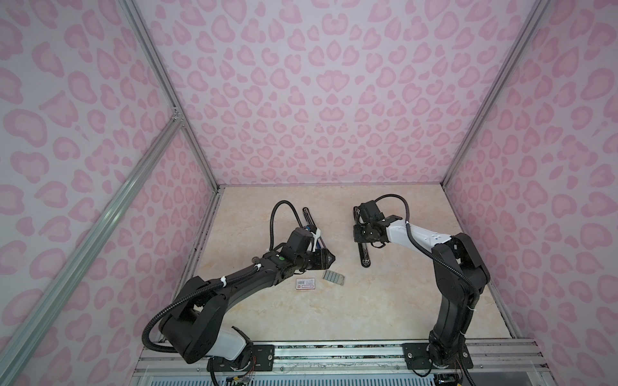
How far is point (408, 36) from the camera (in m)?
0.785
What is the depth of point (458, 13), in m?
0.740
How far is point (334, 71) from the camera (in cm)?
86.0
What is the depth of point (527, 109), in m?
0.795
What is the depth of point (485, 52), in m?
0.816
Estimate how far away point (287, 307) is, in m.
0.849
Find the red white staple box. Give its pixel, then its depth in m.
(301, 283), 0.888 m
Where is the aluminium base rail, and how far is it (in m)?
(282, 363), 0.744 m
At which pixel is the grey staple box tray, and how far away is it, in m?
(333, 277), 0.918 m
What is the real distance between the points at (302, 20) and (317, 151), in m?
0.491
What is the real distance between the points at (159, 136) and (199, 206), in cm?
38.4
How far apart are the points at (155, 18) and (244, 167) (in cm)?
60.2
